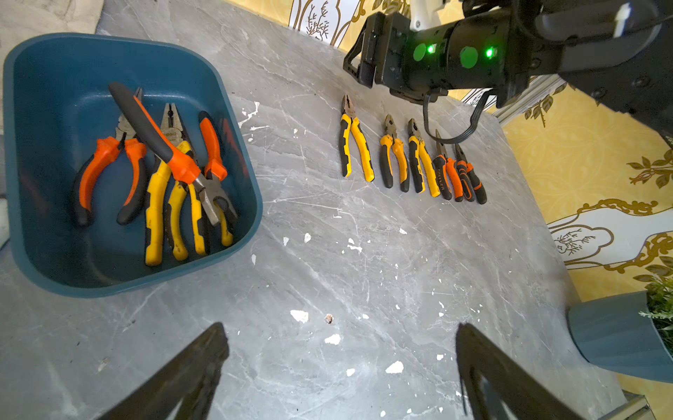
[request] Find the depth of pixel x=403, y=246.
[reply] From the lens, pixel x=403, y=246 is about 14.9 inches away.
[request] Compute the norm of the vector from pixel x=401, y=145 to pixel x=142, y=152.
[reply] The actual distance between pixel x=401, y=145 and pixel x=142, y=152 is close to 15.5 inches.
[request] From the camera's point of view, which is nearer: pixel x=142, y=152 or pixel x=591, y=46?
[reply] Looking at pixel x=142, y=152 and pixel x=591, y=46, the camera sits closer to pixel x=591, y=46.
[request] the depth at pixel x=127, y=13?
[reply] By my estimate, pixel x=127, y=13 is 13.2 inches from the camera.
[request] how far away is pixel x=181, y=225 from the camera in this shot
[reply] Pixel x=181, y=225 has a depth from the camera of 10.0 inches.
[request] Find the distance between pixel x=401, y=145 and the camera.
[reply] Pixel x=401, y=145 is at a depth of 17.9 inches.
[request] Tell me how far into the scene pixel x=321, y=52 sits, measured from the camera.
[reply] In camera coordinates, pixel x=321, y=52 has a depth of 19.6 inches.
